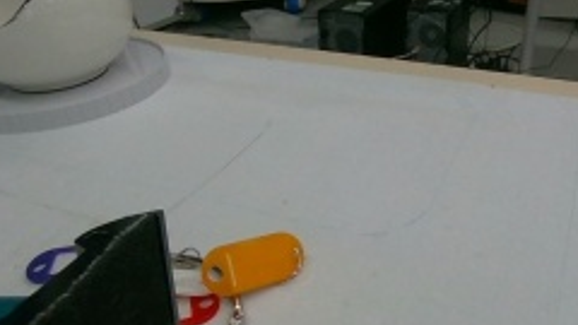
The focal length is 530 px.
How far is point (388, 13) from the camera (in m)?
1.71
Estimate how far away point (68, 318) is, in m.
0.06
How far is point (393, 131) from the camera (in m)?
0.35
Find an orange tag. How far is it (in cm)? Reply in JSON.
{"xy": [251, 263], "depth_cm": 22.5}
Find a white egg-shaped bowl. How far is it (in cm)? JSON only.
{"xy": [27, 10], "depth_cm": 33.6}
